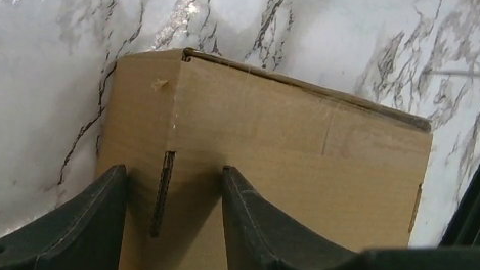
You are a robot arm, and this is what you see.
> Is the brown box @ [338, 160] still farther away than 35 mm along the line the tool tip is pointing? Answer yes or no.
no
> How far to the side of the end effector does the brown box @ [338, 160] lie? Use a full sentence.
With respect to the gripper tips, the lateral displacement of the brown box @ [338, 160] is 73 mm right.
